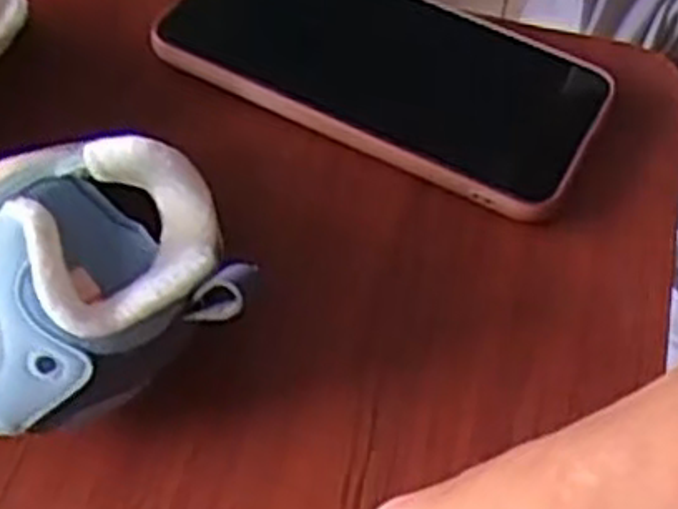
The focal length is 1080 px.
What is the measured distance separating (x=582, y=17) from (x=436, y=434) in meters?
0.873

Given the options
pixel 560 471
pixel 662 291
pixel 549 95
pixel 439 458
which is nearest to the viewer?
pixel 560 471

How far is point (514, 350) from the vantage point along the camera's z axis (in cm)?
34.1

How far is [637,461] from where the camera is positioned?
0.184 meters

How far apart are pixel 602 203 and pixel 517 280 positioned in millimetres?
41

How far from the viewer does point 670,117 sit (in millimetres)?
398

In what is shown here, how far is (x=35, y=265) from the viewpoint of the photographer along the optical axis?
0.285 meters

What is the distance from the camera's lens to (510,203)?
365 mm

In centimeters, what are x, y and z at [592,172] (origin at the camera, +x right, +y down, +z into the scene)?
(8.9, -2.9, 37.4)

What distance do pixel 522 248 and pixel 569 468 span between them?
0.181m

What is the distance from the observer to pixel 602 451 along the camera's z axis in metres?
0.189

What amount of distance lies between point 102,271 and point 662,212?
0.189 meters

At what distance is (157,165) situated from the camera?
313mm

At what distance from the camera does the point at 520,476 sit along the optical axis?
0.193 meters

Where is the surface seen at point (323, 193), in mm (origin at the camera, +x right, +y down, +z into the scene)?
(-5, -21, 381)

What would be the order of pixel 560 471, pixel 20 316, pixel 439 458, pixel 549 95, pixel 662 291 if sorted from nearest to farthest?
pixel 560 471 < pixel 20 316 < pixel 439 458 < pixel 662 291 < pixel 549 95

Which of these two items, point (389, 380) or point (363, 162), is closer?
point (389, 380)

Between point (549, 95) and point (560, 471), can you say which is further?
point (549, 95)

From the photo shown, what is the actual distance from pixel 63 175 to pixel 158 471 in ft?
0.311

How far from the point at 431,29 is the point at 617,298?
140mm

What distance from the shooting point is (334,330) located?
1.138 ft

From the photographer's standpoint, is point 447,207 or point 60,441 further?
point 447,207

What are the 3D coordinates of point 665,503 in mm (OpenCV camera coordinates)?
(54, 42, 178)
